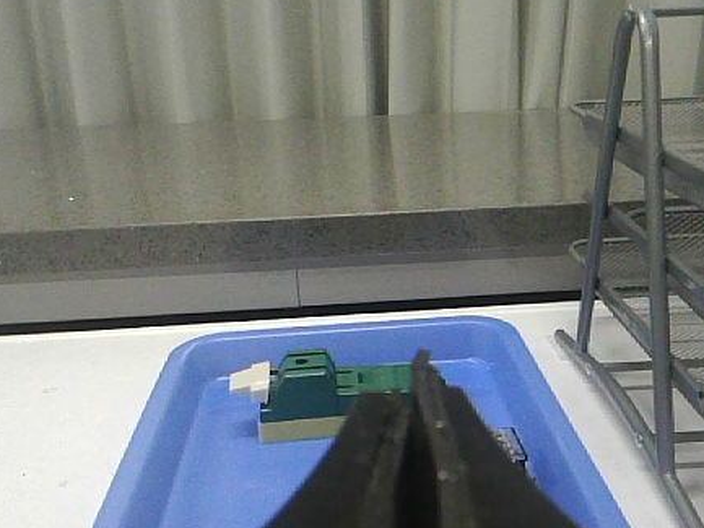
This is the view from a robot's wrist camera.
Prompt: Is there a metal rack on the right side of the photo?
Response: Yes, a grey metal rack stands on the right.

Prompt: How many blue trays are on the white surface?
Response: One

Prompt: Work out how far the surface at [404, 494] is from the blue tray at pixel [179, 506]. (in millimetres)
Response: About 397 mm

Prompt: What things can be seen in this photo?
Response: A blue tray, a green and white object, a small dark object, a grey metal rack, a white table, a speckled stone-like surface, pale curtains and a blurry dark gripper

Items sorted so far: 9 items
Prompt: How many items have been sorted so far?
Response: 9 items

